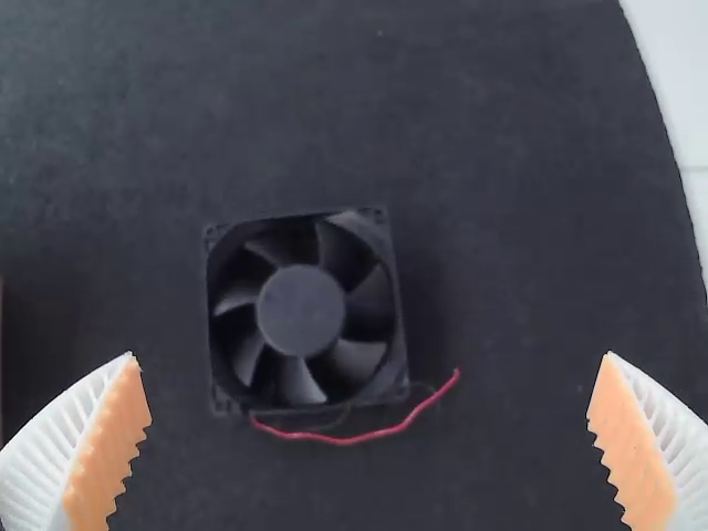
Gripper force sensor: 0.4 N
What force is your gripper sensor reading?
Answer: My gripper force sensor reads 0.4 N.
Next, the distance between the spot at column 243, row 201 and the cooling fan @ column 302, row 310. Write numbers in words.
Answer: Eight centimetres.
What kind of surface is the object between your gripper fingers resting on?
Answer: The fan is lying on a dark, nearly black surface.
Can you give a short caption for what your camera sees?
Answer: Black cooling fan with a red wire
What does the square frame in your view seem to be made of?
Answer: It seems to be made of black plastic.
